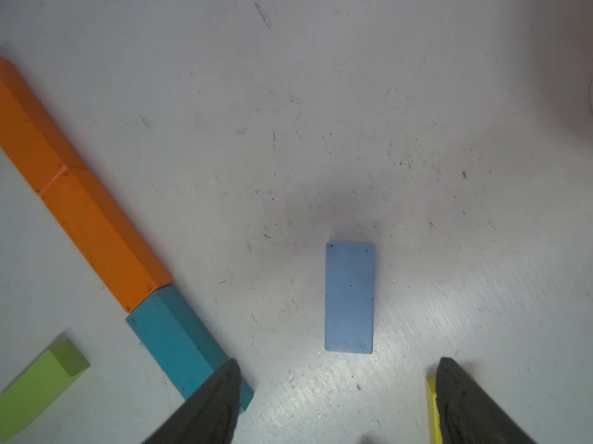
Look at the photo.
**Question:** Do we move right or left to line up with the green block at pixel (59, 366)? Answer in a sentence.
**Answer:** To line up with the green block at pixel (59, 366), the gripper must shift left.

**Question:** Do we move right or left to line up with the long orange block at pixel (34, 142)? Answer in a sentence.
**Answer:** To line up with the long orange block at pixel (34, 142), the gripper must shift left.

**Question:** Do we move right or left to line up with the teal block at pixel (165, 322)? Answer in a sentence.
**Answer:** To line up with the teal block at pixel (165, 322), the gripper must shift left.

**Question:** What is the projected distance from the fingertips to the teal block at pixel (165, 322) along the approach direction in cm? Answer in a sentence.
**Answer:** Counting only the direction the gripper points, the teal block at pixel (165, 322) is ahead of the jaw tips by 5.3 centimetres.

**Question:** The green block at pixel (59, 366) — how far ahead of the fingertips along the approach axis in cm? Answer in a sentence.
**Answer:** In the gripper's forward direction, the gap from the tips to the green block at pixel (59, 366) measures 4.9 centimetres.

**Question:** Give the vertical distance between the gripper's pointing direction and the long orange block at pixel (34, 142) in the hand-mounted camera view. Use cm. Answer in a sentence.
**Answer:** In gripper coordinates, the vertical delta from the gripper's pointing axis to the long orange block at pixel (34, 142) is 6.2 centimetres up.

**Question:** How far forward is the long orange block at pixel (34, 142), measured from the fingertips along where the gripper points in cm? Answer in a sentence.
**Answer:** Ignoring sideways offset, the long orange block at pixel (34, 142) is ahead of the fingertips along the approach axis by 10.4 centimetres.

